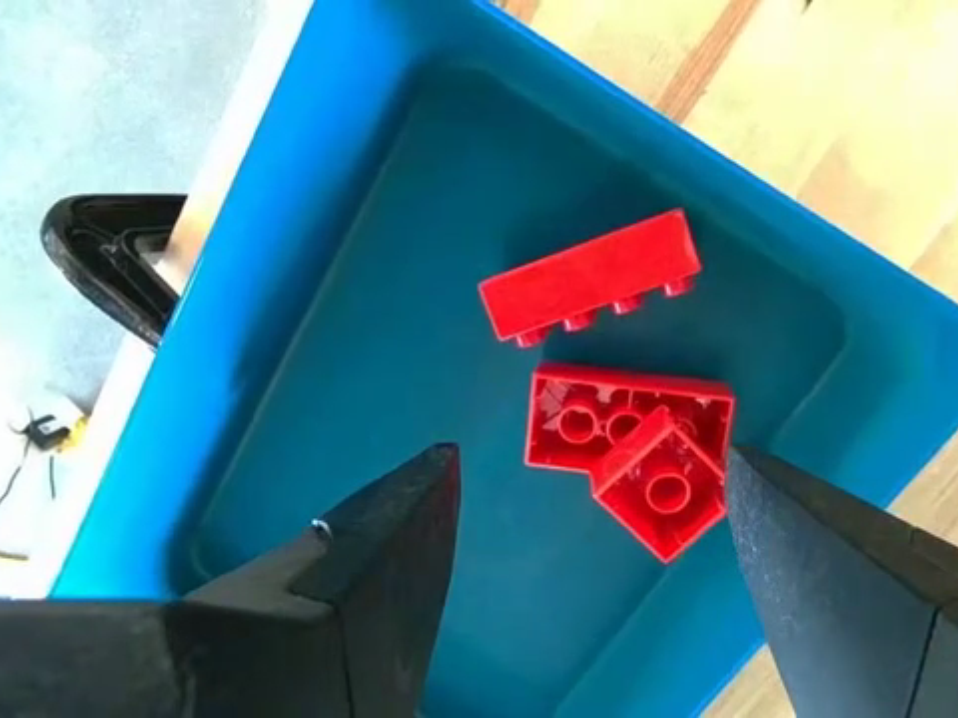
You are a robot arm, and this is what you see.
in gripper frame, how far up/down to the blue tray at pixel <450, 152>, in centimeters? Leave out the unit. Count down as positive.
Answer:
-4.8
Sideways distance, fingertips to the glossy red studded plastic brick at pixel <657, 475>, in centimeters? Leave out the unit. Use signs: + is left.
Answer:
-2.3
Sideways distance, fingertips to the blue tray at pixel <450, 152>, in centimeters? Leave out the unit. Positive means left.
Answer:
4.3
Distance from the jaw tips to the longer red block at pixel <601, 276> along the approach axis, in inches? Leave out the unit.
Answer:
3.6
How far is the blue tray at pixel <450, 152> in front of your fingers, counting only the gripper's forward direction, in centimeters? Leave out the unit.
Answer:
13.8
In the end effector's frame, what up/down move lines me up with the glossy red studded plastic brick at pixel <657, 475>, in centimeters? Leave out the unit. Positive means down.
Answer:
4.1
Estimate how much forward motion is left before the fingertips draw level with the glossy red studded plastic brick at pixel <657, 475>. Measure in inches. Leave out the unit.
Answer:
2.9
